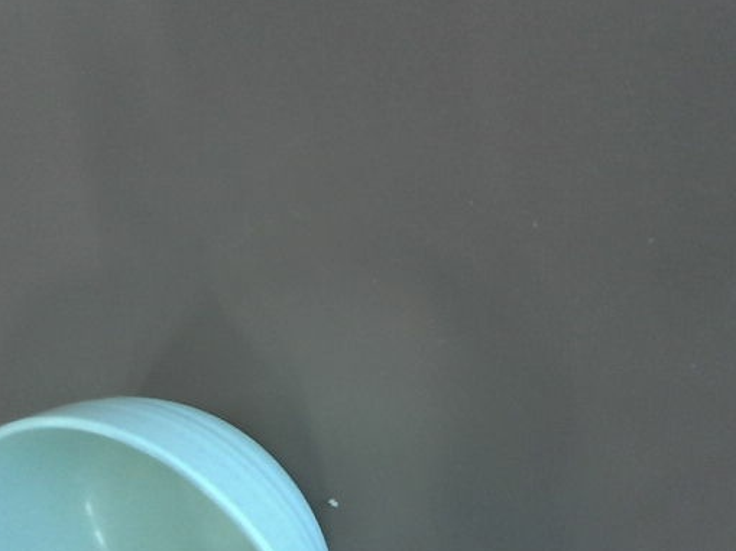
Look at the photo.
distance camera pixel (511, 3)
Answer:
166 millimetres
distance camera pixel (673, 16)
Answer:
157 millimetres
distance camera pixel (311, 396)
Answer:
214 millimetres
